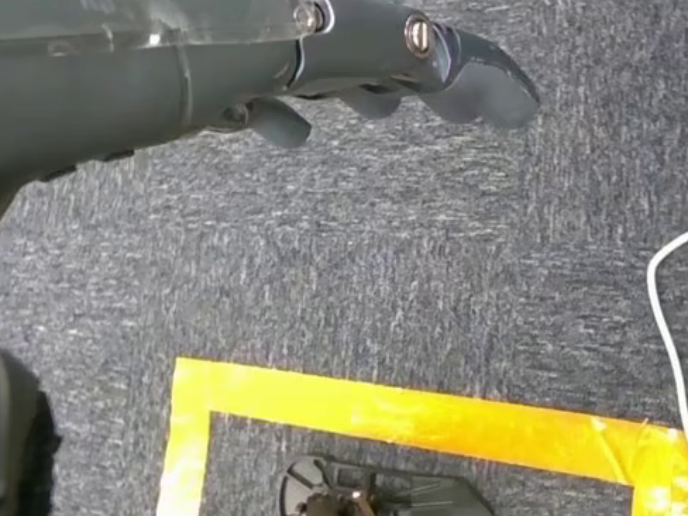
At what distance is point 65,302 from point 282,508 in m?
0.509

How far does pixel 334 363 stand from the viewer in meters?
0.842

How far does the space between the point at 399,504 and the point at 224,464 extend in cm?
27.2

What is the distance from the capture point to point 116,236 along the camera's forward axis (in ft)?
3.366

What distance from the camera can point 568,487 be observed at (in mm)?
701

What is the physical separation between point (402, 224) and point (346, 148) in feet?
0.478

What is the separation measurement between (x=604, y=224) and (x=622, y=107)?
0.492 feet

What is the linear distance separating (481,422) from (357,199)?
0.344 metres

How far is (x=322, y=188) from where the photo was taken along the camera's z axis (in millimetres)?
888

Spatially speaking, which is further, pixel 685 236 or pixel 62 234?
pixel 62 234

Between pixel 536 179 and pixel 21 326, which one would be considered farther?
pixel 21 326

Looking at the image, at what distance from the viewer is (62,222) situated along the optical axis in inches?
42.28

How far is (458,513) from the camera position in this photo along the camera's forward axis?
2.427ft

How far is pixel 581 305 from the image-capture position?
0.720m

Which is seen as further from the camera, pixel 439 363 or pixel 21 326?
pixel 21 326

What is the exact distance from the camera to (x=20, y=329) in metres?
1.076

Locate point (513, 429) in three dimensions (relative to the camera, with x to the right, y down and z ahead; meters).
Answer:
(0.209, 0.210, 0.734)

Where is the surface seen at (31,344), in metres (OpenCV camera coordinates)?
(-0.525, 0.146, 1.062)

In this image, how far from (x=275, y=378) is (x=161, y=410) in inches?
7.98

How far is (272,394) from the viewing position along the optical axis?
87.5 centimetres

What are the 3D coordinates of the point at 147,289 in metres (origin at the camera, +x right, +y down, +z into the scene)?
(-0.309, 0.050, 0.986)
